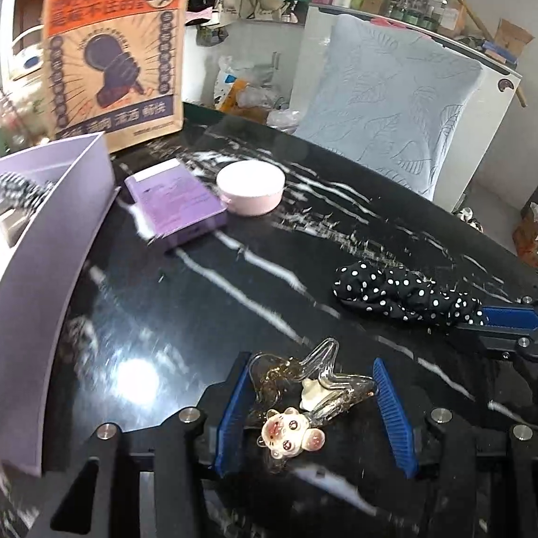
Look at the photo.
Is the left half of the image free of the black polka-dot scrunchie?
yes
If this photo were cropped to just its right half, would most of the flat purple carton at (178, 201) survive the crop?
no
